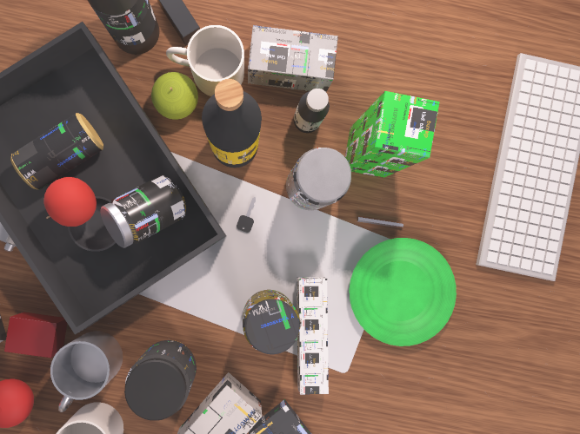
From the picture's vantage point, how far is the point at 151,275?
81.7cm

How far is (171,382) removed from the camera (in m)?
0.693

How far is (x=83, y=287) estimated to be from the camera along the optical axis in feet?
2.649

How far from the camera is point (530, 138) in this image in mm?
866

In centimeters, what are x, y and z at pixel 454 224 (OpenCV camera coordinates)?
(27.1, 1.2, 86.7)

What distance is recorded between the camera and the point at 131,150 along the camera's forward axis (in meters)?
0.823

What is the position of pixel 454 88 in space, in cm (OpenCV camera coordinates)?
(27.3, -21.5, 87.7)

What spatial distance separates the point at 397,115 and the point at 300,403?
48.0cm

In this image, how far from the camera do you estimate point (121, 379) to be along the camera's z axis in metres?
0.810

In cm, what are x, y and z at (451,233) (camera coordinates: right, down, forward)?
(26.7, 2.8, 86.6)

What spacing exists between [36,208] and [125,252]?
6.16 inches

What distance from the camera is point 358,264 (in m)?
0.831

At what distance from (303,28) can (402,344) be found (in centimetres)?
54.0

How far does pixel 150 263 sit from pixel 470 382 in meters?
0.558

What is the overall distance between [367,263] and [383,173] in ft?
0.481

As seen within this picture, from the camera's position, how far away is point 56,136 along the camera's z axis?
75.0 cm

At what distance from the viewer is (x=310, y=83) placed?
81.6 cm
